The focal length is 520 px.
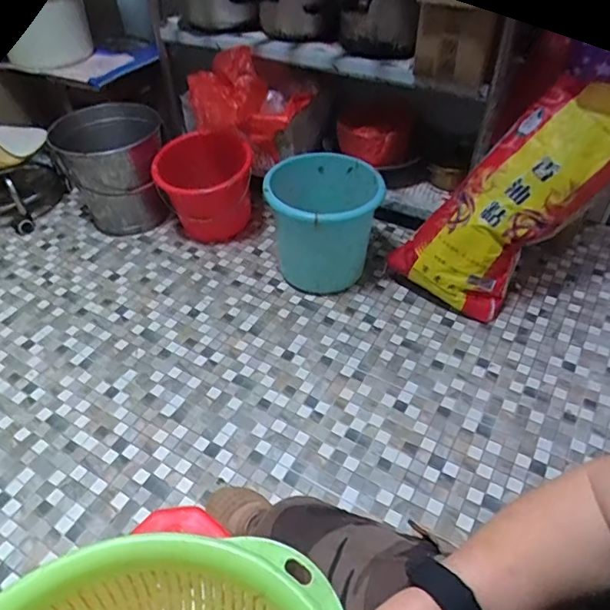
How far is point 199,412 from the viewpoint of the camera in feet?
3.83

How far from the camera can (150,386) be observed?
48.26 inches

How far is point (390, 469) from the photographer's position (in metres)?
1.05

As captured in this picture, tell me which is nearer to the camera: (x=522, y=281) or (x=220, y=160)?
(x=522, y=281)

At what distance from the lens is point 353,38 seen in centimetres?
140.2

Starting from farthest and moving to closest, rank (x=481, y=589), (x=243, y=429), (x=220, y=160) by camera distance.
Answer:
(x=220, y=160), (x=243, y=429), (x=481, y=589)

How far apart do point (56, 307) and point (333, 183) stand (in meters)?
0.82

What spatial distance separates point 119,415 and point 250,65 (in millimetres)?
992

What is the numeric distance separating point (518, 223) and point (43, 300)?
1.25 metres

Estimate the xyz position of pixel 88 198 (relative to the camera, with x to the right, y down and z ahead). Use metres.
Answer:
(-0.657, -0.323, 1.581)

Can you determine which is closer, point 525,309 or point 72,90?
point 525,309

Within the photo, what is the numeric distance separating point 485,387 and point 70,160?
1265 mm

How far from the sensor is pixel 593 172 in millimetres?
1220

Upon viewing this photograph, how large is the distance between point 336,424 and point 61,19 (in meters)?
1.57

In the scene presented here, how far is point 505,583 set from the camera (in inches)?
12.87

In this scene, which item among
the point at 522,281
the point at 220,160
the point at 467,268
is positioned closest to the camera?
the point at 467,268

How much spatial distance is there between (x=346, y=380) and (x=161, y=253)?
2.355 ft

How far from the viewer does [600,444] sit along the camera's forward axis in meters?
1.07

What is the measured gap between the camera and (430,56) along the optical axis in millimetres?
1268

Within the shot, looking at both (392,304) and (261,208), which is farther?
(261,208)

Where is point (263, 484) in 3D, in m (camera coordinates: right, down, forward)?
(-0.082, 0.358, 1.038)

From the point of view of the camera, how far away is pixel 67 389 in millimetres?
1214

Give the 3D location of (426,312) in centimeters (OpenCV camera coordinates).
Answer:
(31.8, 1.9, 135.9)
